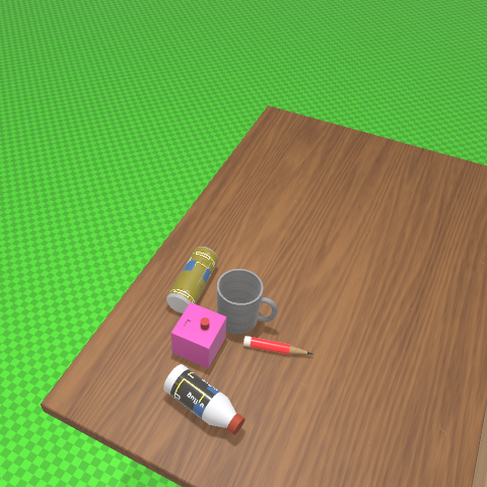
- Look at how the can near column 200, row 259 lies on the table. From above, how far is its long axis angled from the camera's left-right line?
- 70°
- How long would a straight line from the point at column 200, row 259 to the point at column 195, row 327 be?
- 163 mm
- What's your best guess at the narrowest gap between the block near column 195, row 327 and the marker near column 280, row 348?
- 34 mm
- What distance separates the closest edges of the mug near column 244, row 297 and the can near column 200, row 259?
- 39 mm
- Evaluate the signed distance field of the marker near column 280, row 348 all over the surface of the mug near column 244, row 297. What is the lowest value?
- 11 mm
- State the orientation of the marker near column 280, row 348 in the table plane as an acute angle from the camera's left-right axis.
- 10°
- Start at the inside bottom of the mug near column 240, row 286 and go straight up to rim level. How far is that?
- 89 mm
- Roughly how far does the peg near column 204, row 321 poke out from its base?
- 14 mm
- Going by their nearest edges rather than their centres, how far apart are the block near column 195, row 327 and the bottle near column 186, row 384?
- 29 mm
